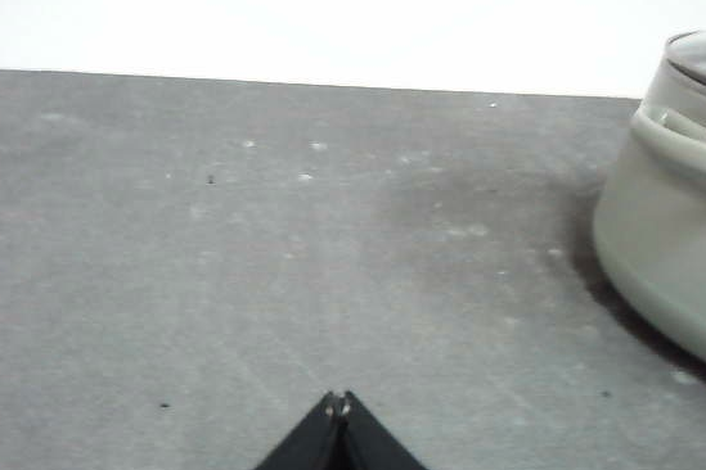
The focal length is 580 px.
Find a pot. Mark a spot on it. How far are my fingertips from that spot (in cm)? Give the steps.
Where the fingertips would meet: at (338, 411), depth ≈ 13.3 cm
Pot: at (677, 254), depth ≈ 29.7 cm
Forward = object depth − fingertip depth = 29.7 − 13.3 = 16.4 cm
Right of the fingertips ≈ 17.1 cm
Down from the fingertips ≈ -4.6 cm
Distance = √(forward² + right² + down²) = √(16.4² + 17.1² + (-4.6)²) = 24.1 cm
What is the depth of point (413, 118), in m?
0.63
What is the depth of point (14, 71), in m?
0.66
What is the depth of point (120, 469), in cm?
24.1
